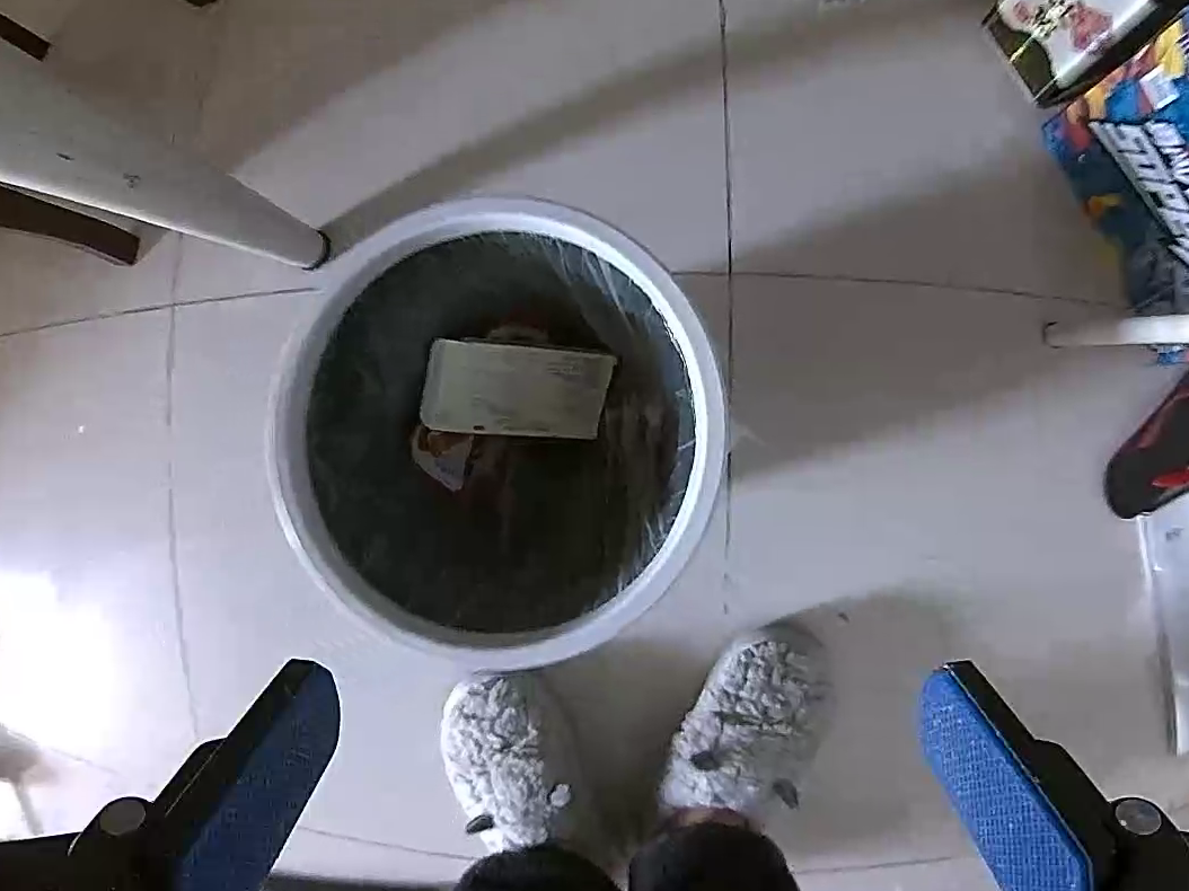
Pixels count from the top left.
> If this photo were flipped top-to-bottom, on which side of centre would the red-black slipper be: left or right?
Right.
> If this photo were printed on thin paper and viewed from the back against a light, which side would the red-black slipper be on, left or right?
Left.
